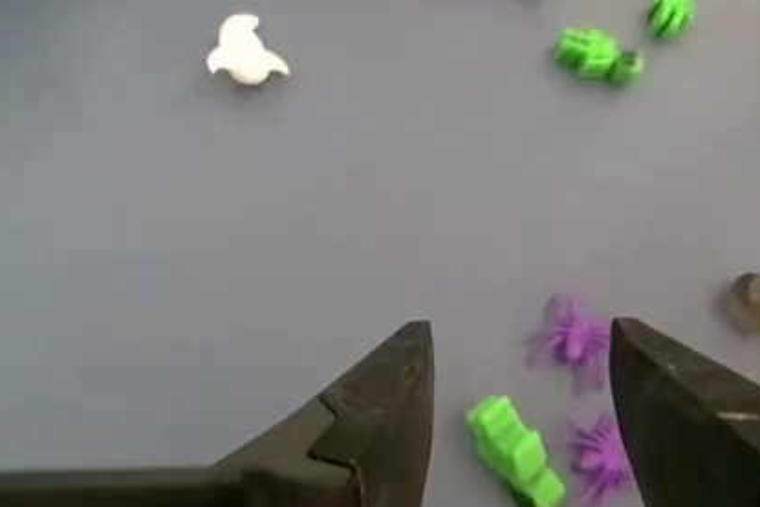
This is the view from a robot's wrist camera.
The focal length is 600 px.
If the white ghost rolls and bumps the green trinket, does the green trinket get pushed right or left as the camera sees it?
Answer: right
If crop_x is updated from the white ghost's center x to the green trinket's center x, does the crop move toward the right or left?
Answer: right
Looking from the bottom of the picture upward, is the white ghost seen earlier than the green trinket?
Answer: no
